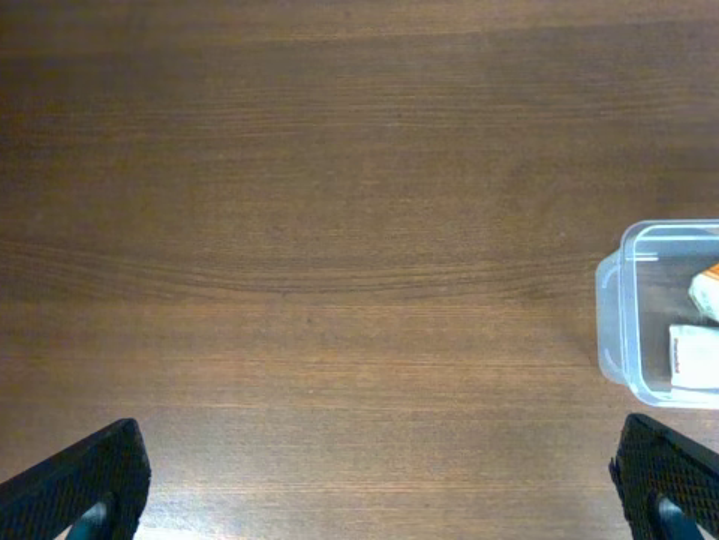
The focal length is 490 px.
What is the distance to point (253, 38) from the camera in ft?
1.74

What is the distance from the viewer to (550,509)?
413mm

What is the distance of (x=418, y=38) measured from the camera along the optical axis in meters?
0.50

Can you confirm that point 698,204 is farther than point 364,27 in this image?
No

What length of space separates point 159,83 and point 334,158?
0.22 metres

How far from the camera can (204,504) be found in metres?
0.46

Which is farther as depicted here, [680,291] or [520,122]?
[520,122]

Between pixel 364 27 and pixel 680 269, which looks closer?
pixel 680 269

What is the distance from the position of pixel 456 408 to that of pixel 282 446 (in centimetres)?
16.5

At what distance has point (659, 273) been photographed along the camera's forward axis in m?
0.43

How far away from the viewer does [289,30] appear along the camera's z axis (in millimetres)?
526

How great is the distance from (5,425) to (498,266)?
510mm

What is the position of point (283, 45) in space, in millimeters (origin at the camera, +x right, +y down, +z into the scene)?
(-80, -239, 524)

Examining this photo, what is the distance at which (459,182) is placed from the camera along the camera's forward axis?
0.47 meters

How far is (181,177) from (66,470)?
47.9 cm

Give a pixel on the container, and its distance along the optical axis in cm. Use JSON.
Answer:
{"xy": [607, 324], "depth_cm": 42.8}

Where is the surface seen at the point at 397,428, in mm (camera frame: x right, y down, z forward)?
(35, 144, 442)

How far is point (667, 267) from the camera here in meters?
0.43
